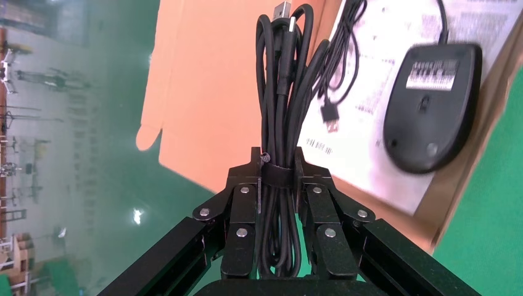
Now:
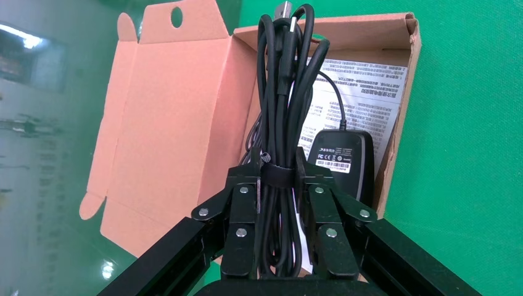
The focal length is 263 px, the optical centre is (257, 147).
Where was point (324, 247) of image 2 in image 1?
on the gripper
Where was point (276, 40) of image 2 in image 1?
moved
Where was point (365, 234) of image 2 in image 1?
on the gripper
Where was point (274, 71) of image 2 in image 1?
moved
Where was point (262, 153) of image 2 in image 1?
on the gripper
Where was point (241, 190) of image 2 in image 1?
on the gripper
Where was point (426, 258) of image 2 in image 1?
on the gripper
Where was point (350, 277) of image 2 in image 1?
on the gripper
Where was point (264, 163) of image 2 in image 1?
on the gripper
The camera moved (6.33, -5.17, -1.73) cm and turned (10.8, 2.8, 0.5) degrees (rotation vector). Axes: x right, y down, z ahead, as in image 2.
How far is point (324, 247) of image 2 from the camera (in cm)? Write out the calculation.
Match in image 1: it moves with the camera, so can't triangulate
Depth by eye ≈ 8.6 cm
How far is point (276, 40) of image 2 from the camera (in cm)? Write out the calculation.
Match in image 1: it moved, so can't triangulate
Depth by eye ≈ 14.3 cm
